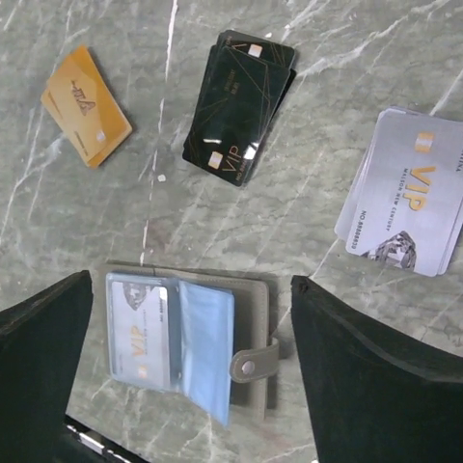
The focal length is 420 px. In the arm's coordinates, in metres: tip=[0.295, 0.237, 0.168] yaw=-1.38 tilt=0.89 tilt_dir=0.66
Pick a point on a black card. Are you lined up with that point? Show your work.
Black card: at (249, 81)
Where the gripper would land if lowered straight down: (310, 236)
Error right in the image ≈ -0.043 m
Error up in the image ≈ 0.106 m
Image right, in the arm's axes = (cos(yaw), sin(yaw)) = (cos(-1.38), sin(-1.38)) = (0.190, -0.982)
Image up, in the arm's axes = (-sin(yaw), cos(yaw)) = (0.982, 0.190)
Move = error right × image right + error up × image up = -0.043 × (0.190, -0.982) + 0.106 × (0.982, 0.190) = (0.096, 0.062) m
New position = tip + move = (0.295, 0.237) + (0.096, 0.062) = (0.391, 0.299) m
Length of the move = √(0.096² + 0.062²) = 0.114 m
Lined up (within 0.02 m)? 0.114 ≥ 0.02, so no
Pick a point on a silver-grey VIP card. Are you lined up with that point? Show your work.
Silver-grey VIP card: at (425, 147)
Where the gripper would land if lowered straight down: (310, 236)
Error right in the image ≈ 0.068 m
Error up in the image ≈ 0.057 m
Image right, in the arm's axes = (cos(yaw), sin(yaw)) = (cos(-1.38), sin(-1.38)) = (0.190, -0.982)
Image up, in the arm's axes = (-sin(yaw), cos(yaw)) = (0.982, 0.190)
Move = error right × image right + error up × image up = 0.068 × (0.190, -0.982) + 0.057 × (0.982, 0.190) = (0.069, -0.056) m
New position = tip + move = (0.295, 0.237) + (0.069, -0.056) = (0.364, 0.181) m
Length of the move = √(0.069² + (-0.056)²) = 0.089 m
Lined up (within 0.02 m)? 0.089 ≥ 0.02, so no
